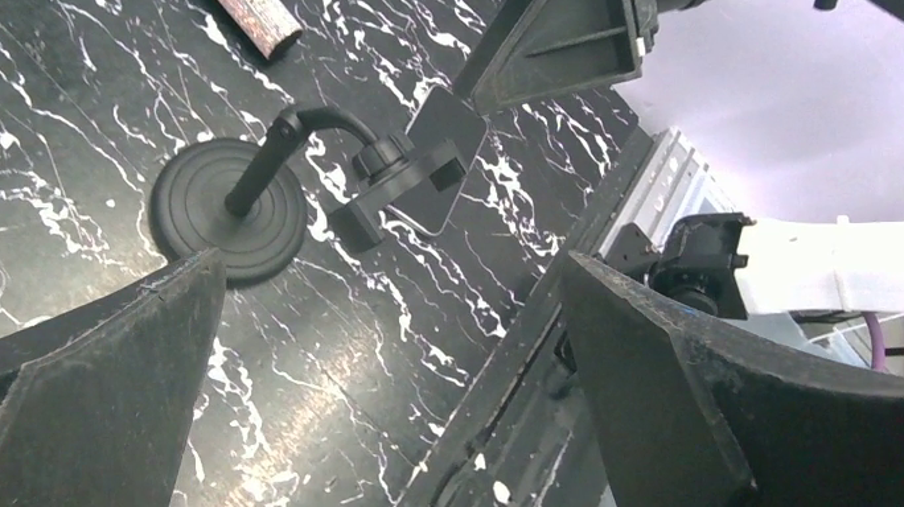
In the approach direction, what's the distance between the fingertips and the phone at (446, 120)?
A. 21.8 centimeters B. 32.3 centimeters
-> B
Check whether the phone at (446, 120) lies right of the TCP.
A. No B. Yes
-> B
